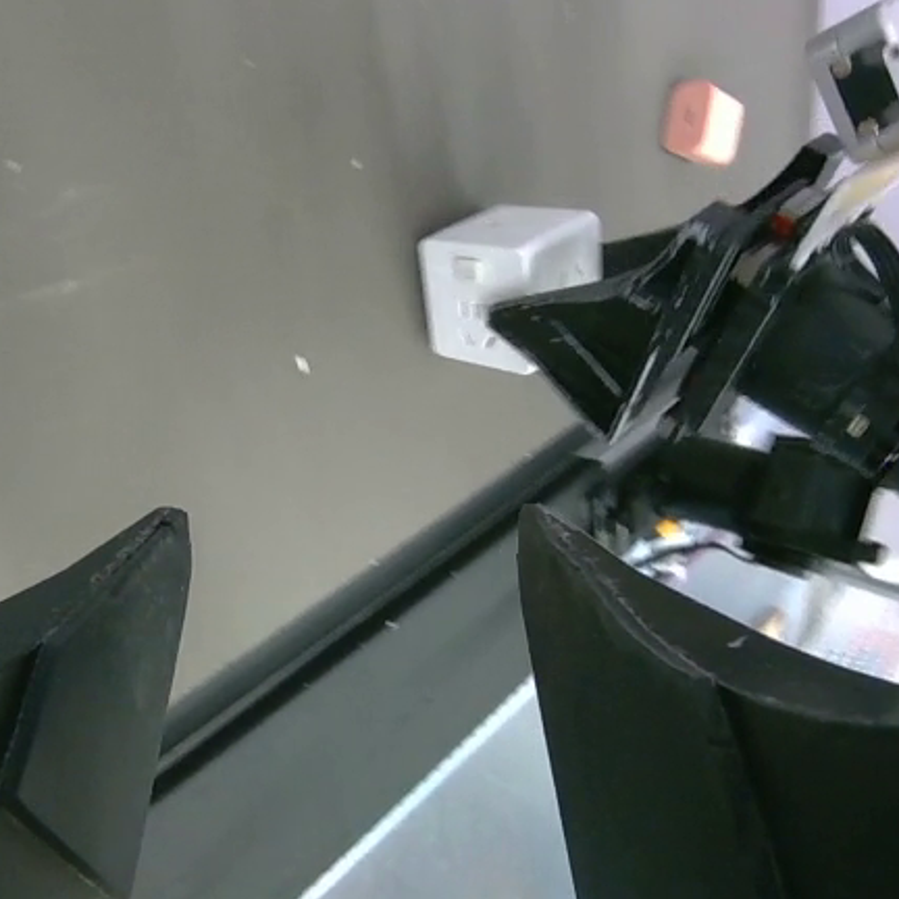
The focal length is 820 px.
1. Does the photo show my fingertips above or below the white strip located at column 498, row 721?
In the photo, the fingertips are above the white strip located at column 498, row 721.
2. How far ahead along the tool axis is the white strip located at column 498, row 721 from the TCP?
About 10.9 cm.
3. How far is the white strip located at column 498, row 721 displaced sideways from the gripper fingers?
Probably 9.6 cm right.
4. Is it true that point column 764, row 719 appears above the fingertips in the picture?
No.
